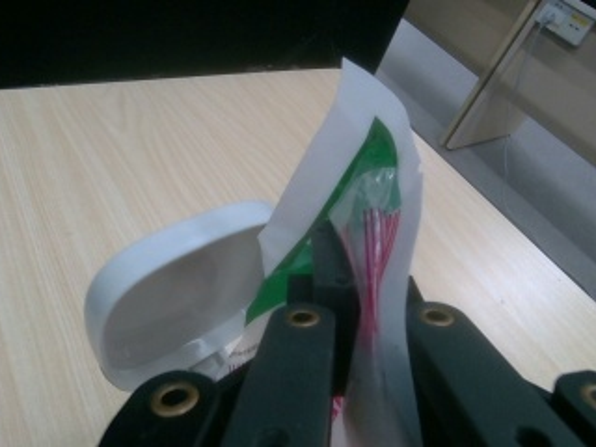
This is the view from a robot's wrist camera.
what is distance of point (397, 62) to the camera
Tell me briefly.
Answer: Point (397, 62) is at a depth of 84.6 inches.
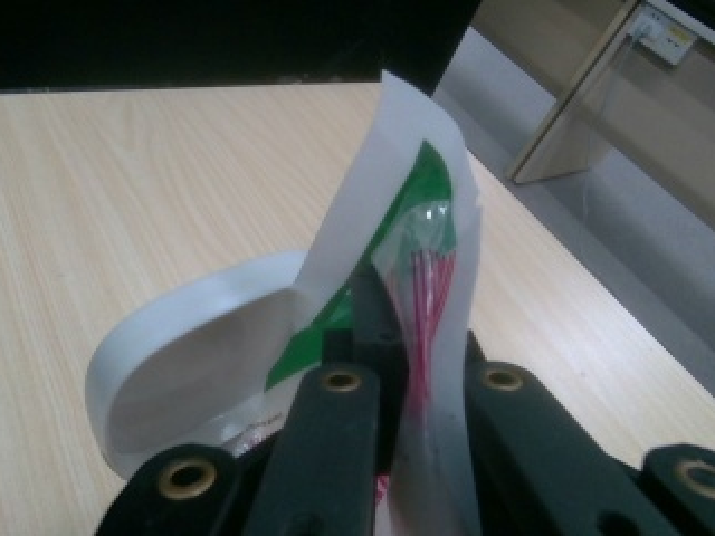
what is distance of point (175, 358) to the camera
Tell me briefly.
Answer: Point (175, 358) is at a depth of 4.3 inches.
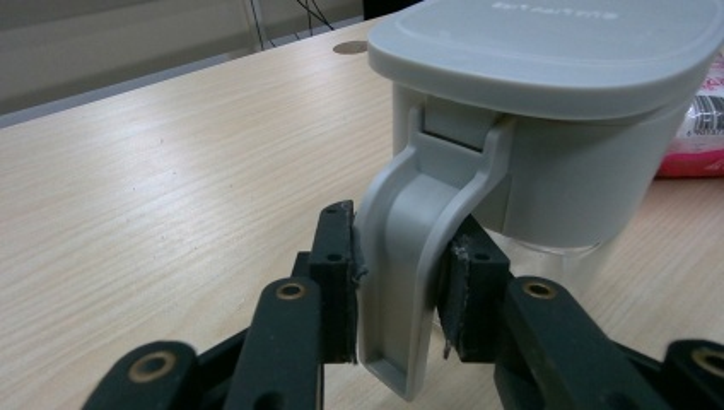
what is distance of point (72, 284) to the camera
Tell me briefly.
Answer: Point (72, 284) is at a depth of 7.9 inches.
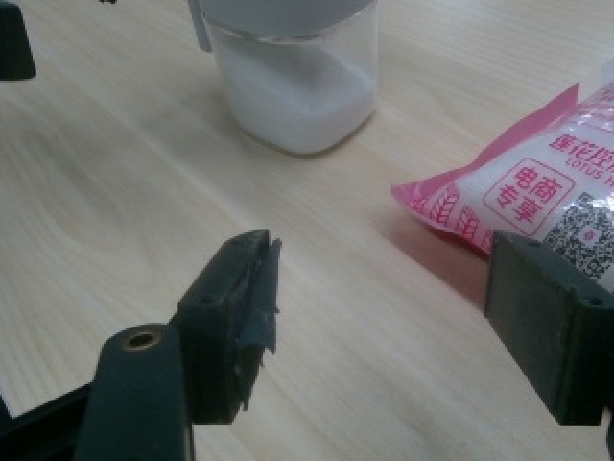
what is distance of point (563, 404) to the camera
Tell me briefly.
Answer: Point (563, 404) is at a depth of 2.6 inches.
